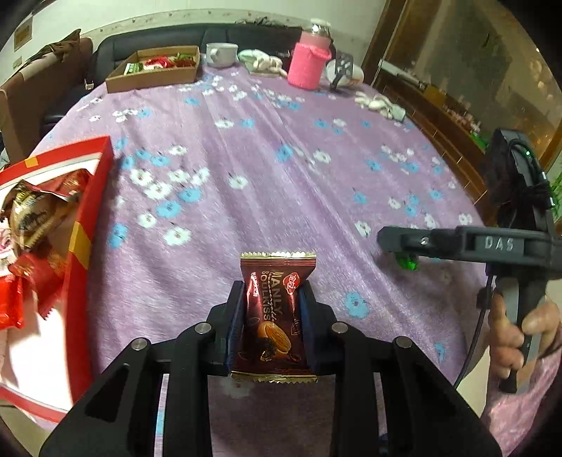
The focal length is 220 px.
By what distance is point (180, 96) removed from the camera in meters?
0.30

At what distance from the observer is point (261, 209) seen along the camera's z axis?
0.638 ft

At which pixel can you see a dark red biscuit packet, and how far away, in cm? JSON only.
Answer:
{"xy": [273, 316], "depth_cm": 10.2}

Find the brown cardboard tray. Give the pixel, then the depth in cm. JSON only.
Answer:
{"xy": [155, 75], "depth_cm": 30.1}

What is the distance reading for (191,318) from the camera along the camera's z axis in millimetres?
127

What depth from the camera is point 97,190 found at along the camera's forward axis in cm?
14.5

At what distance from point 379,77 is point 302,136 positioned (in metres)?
1.46

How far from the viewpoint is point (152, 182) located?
18.7 centimetres

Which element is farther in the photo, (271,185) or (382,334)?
(271,185)

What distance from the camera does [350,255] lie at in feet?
0.60

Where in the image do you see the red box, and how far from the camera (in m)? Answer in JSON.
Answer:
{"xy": [90, 214], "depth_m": 0.130}

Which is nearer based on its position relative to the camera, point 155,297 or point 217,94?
point 155,297

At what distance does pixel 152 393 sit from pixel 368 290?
0.550 ft

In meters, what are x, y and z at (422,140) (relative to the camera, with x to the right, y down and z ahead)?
(0.382, -0.227, 0.410)

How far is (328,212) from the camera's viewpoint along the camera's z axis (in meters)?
0.21

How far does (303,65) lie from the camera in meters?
0.38

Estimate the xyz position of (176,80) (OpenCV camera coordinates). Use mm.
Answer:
(-187, -302, 328)

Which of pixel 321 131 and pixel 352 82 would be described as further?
pixel 352 82

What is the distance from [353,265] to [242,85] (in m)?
0.38

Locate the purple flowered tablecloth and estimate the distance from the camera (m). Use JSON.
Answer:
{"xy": [267, 182], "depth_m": 0.215}

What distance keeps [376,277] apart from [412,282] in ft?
0.16
